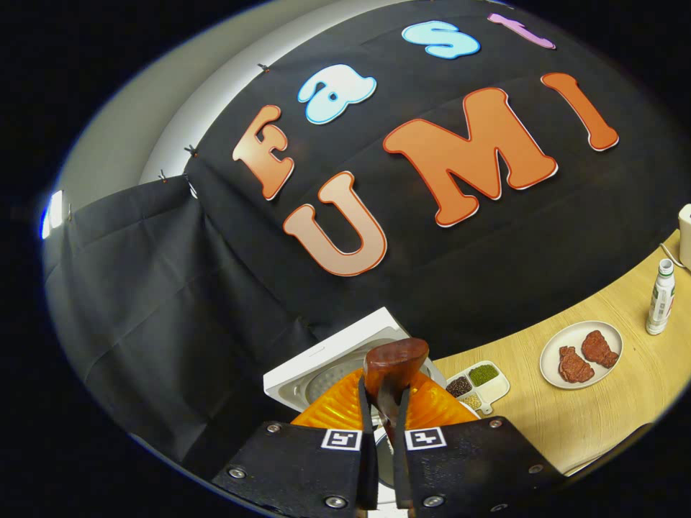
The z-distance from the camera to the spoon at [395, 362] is 95 mm.
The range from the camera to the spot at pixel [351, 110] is 515 mm.
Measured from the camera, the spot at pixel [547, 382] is 276 mm away.
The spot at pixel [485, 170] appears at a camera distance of 436 mm.
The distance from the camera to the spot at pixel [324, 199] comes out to 650 mm.
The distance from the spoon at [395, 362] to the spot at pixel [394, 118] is 605 mm.
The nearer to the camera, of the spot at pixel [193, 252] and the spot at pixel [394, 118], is the spot at pixel [394, 118].
